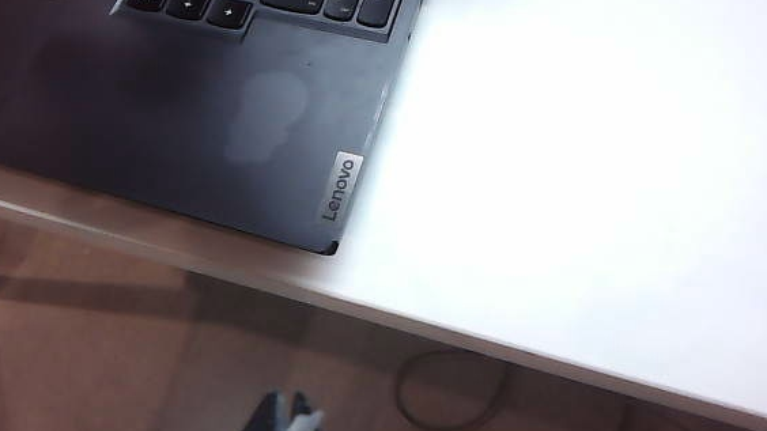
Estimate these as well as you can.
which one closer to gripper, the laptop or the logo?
the logo
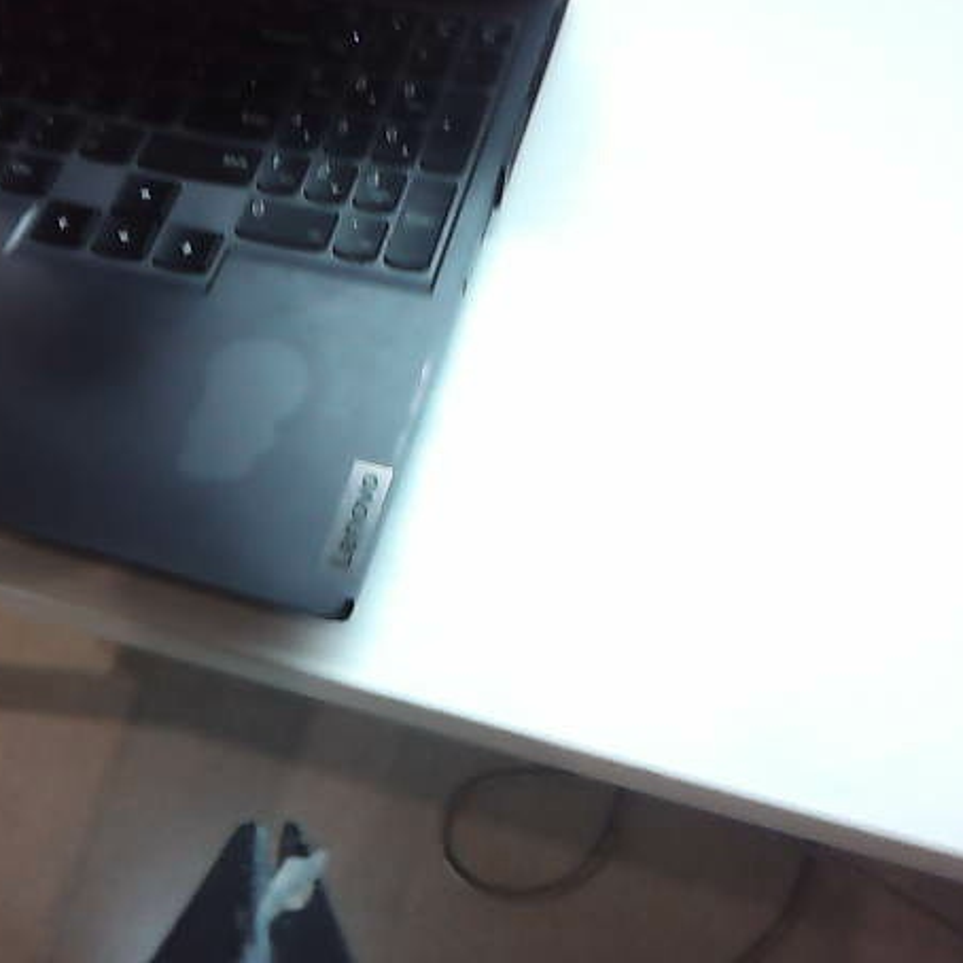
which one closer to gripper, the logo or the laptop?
the logo
